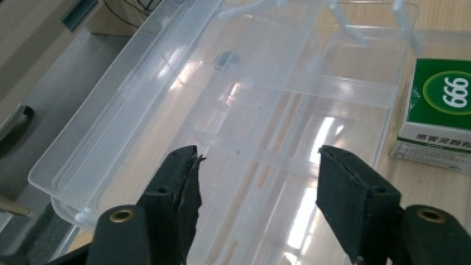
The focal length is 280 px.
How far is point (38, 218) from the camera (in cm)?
122.9
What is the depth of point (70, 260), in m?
0.064
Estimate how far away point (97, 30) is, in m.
1.815
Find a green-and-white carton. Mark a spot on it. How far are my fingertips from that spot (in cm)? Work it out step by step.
Where the fingertips would meet: pixel (254, 169), depth ~ 11.4 cm
Green-and-white carton: pixel (447, 138), depth ~ 26.2 cm
Forward = object depth - fingertip depth = 26.2 - 11.4 = 14.8 cm
Right of the fingertips ~ 19.8 cm
Down from the fingertips ~ -2.0 cm
Straight-line distance = sqrt(forward**2 + right**2 + down**2) = sqrt(14.8**2 + 19.8**2 + (-2.0)**2) = 24.8 cm
